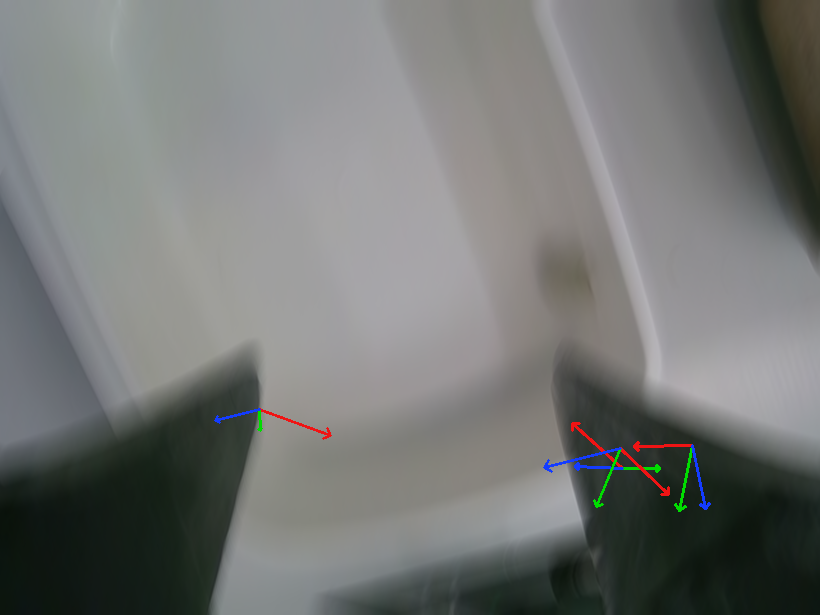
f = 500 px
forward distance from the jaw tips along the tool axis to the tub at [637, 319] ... 8.9 cm.
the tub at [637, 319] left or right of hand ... Right.
